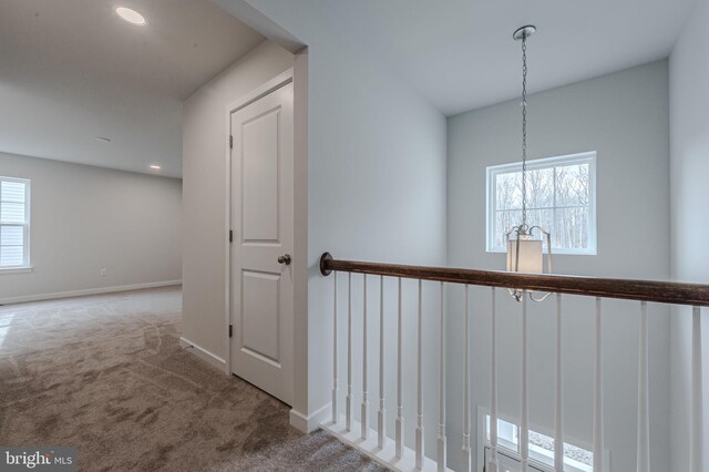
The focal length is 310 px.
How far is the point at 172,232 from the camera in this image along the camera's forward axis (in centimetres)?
680

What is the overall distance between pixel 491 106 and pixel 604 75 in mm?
933

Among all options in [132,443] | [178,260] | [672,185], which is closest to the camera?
[132,443]

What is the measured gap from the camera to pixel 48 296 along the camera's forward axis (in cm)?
520

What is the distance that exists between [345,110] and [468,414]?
1792 millimetres

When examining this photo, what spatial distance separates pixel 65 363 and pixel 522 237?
3.68m

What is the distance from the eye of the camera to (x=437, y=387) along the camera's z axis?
10.7 feet

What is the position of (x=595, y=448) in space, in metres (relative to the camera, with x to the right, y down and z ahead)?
(0.82, 0.72, 1.05)

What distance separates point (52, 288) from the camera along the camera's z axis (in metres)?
5.26

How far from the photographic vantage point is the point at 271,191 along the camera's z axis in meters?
2.10

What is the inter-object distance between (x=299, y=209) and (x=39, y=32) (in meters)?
2.20

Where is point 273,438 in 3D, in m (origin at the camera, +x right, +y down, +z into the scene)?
(-0.43, 1.08, 1.64)

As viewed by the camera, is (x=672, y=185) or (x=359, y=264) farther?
(x=672, y=185)

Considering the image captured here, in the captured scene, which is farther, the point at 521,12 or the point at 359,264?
the point at 521,12

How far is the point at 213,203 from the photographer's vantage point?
260 cm

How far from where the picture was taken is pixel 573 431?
282 cm

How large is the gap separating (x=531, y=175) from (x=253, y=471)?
3337 mm

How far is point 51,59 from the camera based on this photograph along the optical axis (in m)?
2.38

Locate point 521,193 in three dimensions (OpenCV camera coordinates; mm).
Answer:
(1749, -448, 3238)

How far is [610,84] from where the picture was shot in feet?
8.73

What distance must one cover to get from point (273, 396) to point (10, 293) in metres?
5.64

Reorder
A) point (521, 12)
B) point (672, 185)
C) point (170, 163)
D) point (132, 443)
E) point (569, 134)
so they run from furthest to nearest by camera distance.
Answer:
point (170, 163) > point (569, 134) > point (672, 185) > point (521, 12) > point (132, 443)

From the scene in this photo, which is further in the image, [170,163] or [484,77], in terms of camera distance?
[170,163]
